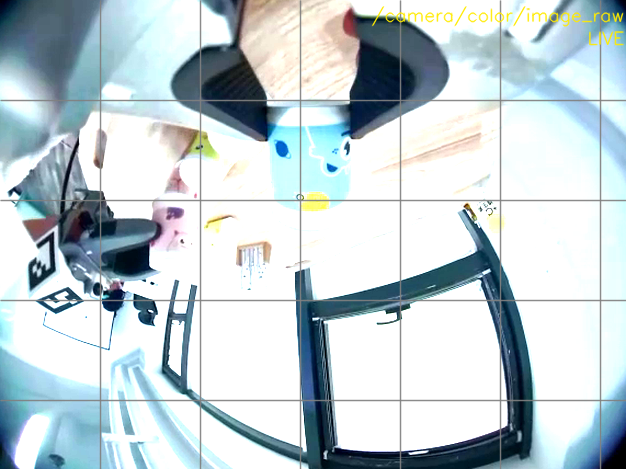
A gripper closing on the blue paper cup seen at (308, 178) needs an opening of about 5.2 cm.
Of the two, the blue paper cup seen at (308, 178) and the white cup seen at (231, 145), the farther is the white cup.
